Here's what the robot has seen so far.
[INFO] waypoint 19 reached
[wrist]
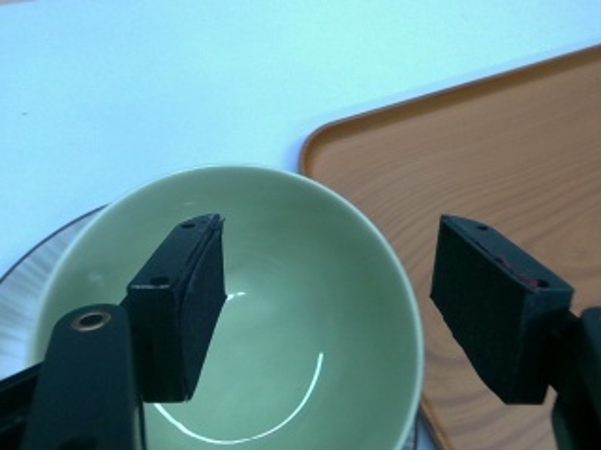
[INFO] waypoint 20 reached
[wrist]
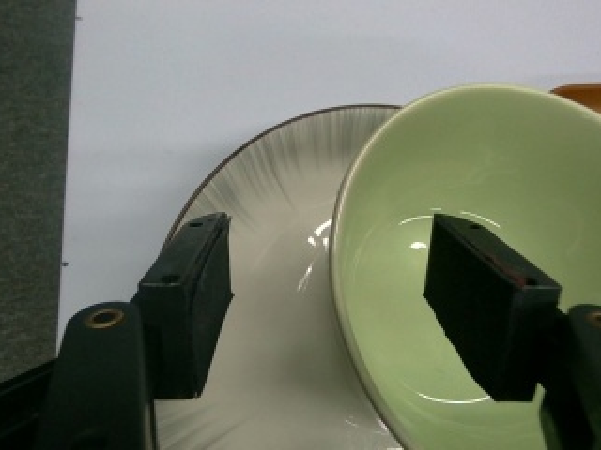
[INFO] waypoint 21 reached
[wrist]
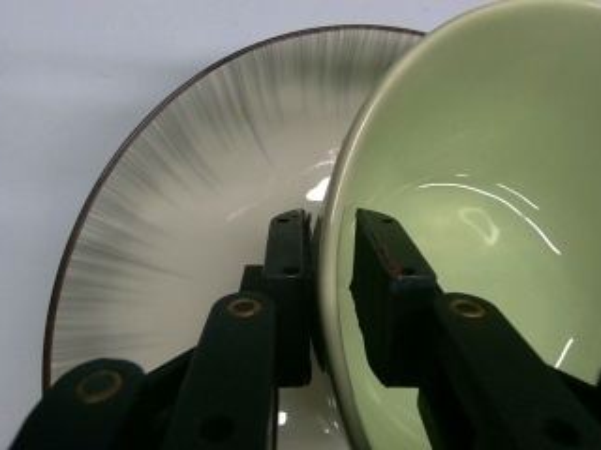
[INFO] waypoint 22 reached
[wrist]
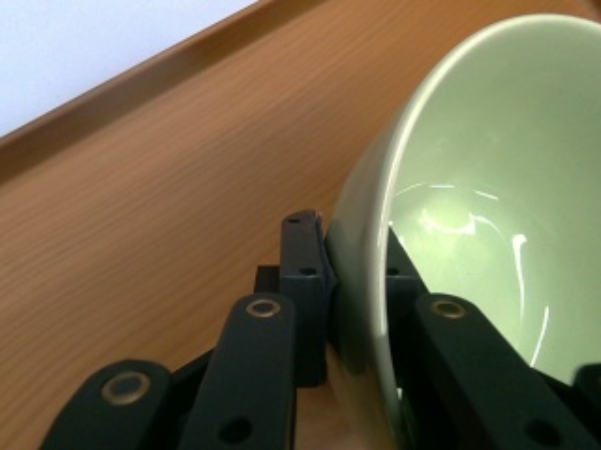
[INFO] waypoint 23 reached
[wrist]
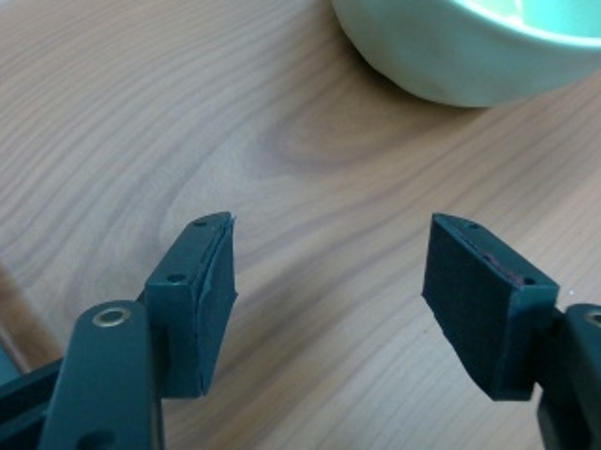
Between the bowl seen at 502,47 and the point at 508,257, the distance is 6cm.
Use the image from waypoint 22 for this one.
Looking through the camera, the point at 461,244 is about 16cm away.
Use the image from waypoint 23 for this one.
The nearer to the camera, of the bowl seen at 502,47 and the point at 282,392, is the bowl seen at 502,47.
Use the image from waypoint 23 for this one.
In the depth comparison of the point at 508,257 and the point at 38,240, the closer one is the point at 508,257.
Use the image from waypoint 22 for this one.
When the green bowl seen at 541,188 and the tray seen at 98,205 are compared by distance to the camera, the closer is the tray.
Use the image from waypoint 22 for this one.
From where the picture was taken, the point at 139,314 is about 13cm away.
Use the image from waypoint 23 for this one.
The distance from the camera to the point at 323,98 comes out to 16cm.
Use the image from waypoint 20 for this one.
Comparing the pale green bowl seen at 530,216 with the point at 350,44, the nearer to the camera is the pale green bowl seen at 530,216.
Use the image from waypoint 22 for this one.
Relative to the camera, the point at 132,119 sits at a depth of 14cm.
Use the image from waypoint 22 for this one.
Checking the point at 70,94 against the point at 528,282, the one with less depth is the point at 70,94.
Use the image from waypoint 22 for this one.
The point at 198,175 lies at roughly 14cm from the camera.
